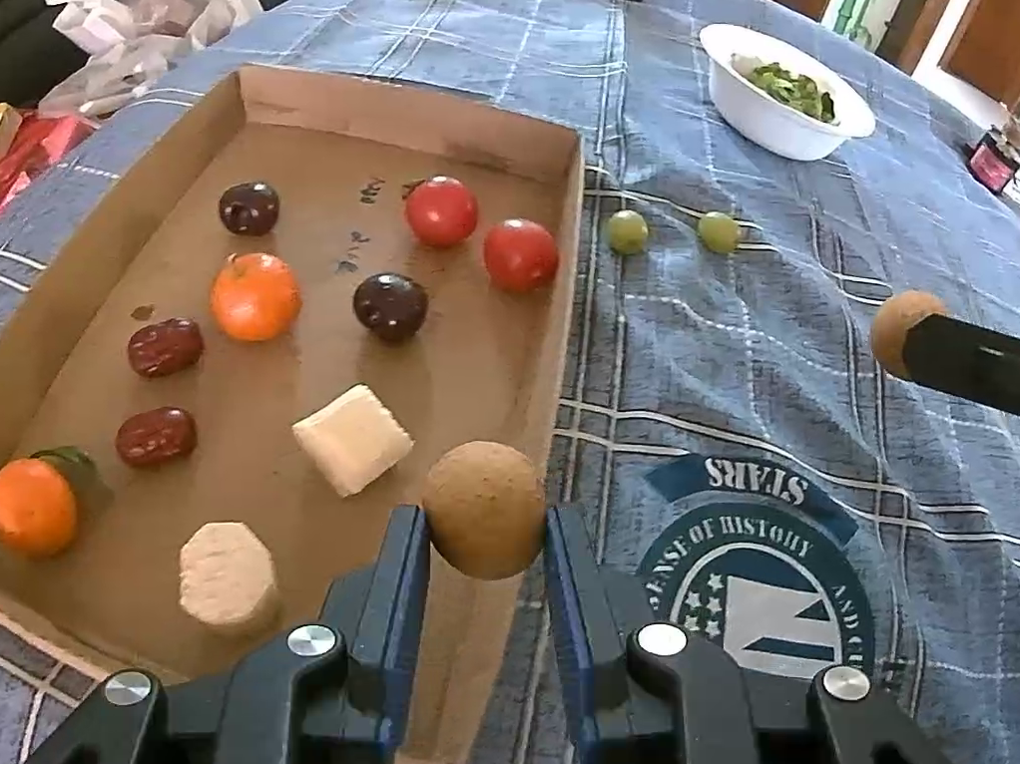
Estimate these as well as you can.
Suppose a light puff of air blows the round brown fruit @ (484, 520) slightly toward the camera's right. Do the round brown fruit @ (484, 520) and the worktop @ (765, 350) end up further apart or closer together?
closer together
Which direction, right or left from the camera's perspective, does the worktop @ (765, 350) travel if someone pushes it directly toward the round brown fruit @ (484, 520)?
left
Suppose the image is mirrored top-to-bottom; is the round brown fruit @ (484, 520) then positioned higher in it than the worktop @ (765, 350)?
yes
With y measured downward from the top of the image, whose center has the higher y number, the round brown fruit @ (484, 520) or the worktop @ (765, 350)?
the round brown fruit
